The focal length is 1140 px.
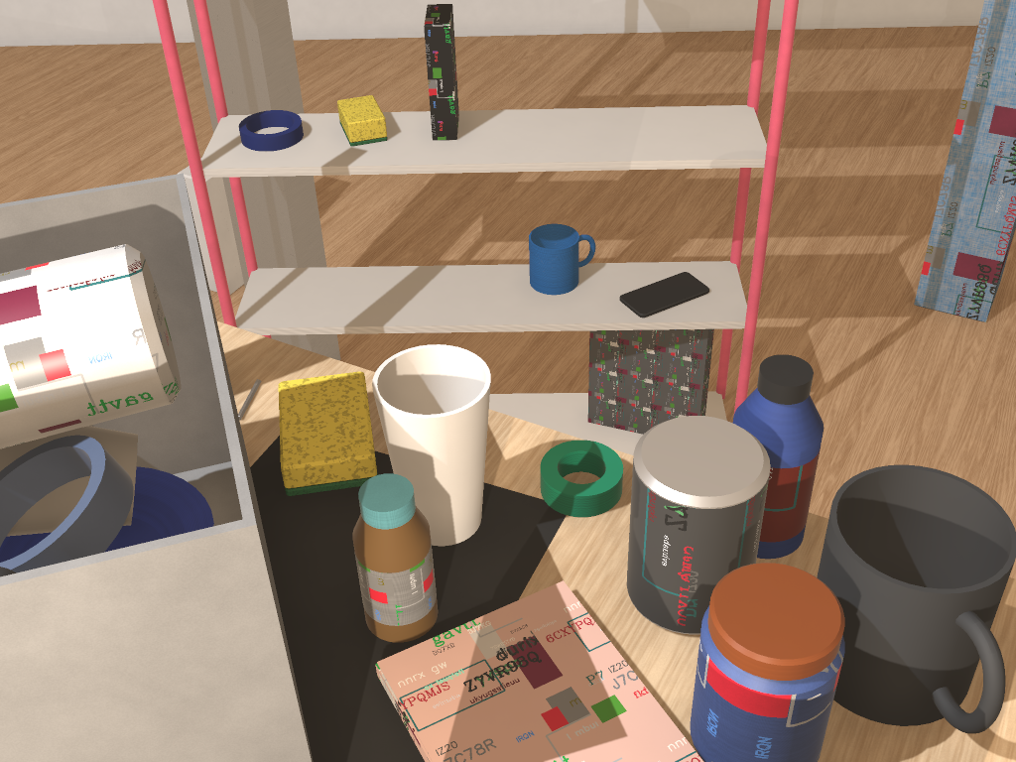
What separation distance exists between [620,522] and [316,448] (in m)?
0.207

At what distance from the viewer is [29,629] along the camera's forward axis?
43.0 centimetres

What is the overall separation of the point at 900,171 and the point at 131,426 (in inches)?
103.42

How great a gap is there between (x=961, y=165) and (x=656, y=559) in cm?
190.3

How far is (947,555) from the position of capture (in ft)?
2.086

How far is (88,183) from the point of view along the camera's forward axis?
120.06 inches

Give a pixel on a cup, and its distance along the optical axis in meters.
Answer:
(438, 440), 0.658 meters

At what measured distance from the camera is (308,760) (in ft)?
1.737

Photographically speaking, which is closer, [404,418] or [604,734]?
[604,734]

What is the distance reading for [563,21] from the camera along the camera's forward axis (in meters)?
3.744

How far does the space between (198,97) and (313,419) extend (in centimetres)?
292.7

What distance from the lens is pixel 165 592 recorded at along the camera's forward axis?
0.441 meters

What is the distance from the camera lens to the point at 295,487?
0.761m

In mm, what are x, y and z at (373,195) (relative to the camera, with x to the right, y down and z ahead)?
(-347, -478, 2950)

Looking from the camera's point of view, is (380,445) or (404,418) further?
(380,445)

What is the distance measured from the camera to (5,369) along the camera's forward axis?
1.856ft

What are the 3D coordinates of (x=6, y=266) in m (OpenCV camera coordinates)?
(-0.288, -0.066, 0.656)

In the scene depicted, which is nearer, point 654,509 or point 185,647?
point 185,647

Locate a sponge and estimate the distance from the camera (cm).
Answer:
(325, 434), 77.2 cm
